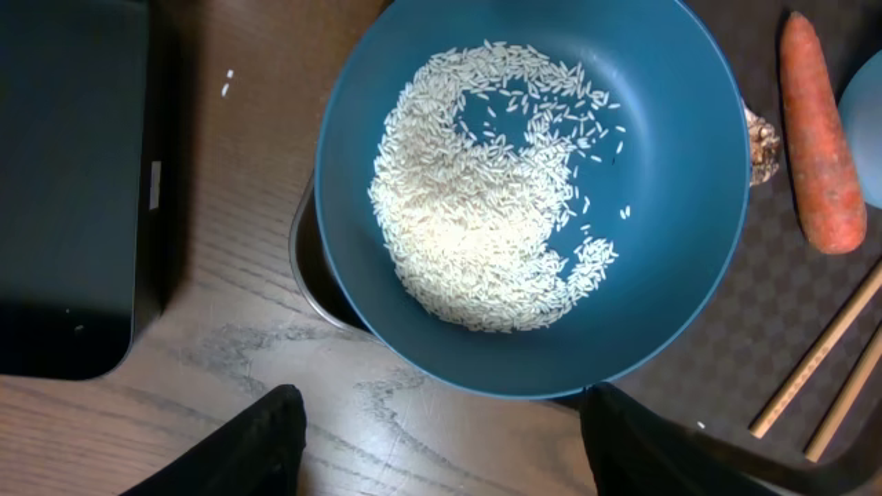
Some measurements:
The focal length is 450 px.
[INFO] required lateral move for the orange carrot: right
[INFO] tool-frame up/down offset to the light blue bowl at (641, 43) (millimeters): up by 67
[INFO] forward reach from the gripper tips to the orange carrot (millimeters): 170
[INFO] L/R offset from the gripper to the light blue bowl at (641, 43) (millimeters): right by 96
